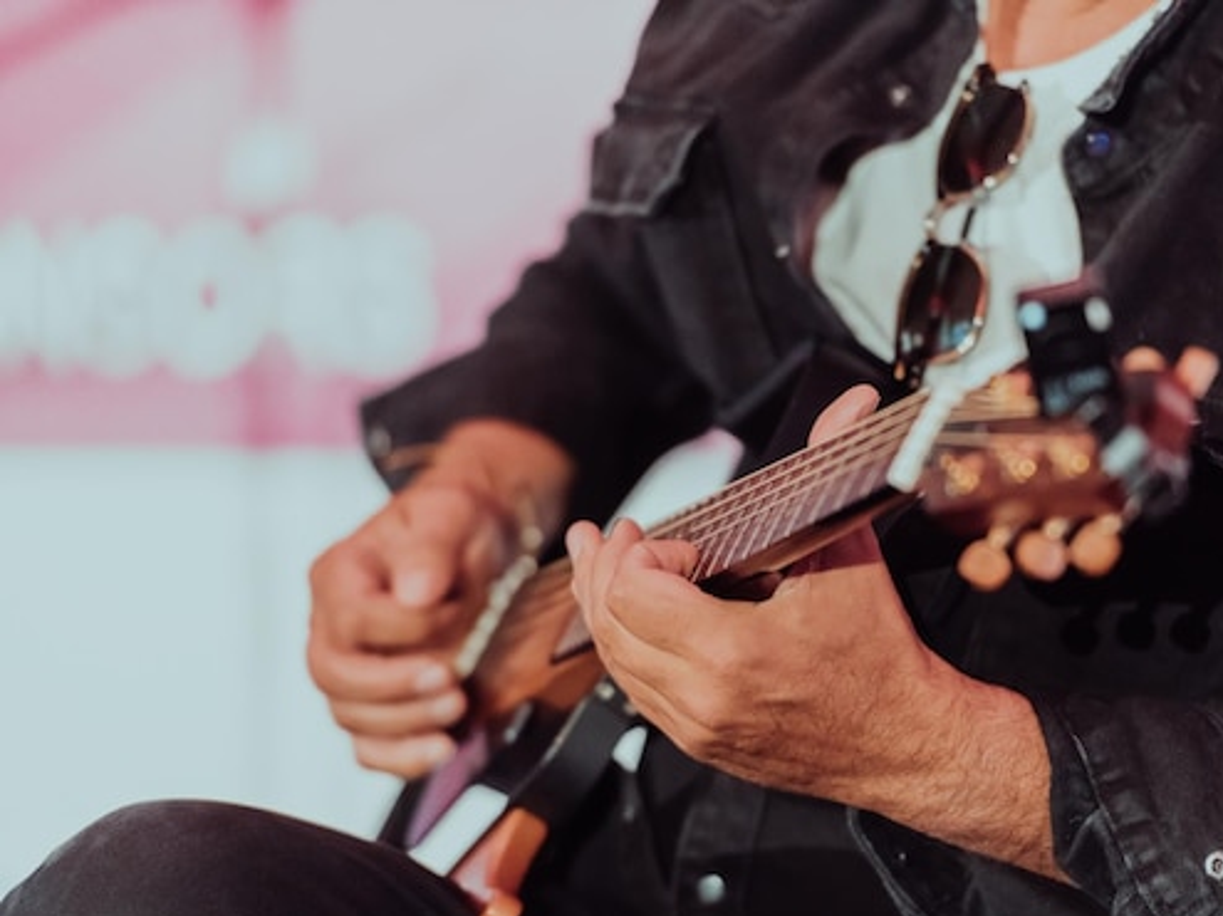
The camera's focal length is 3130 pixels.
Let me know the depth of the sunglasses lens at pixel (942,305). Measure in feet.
Approximately 4.4 ft.

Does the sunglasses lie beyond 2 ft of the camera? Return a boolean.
True

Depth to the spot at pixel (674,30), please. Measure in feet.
Somewhere near 5.0 ft.

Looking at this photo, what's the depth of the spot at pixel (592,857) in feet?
It's about 4.6 ft away.

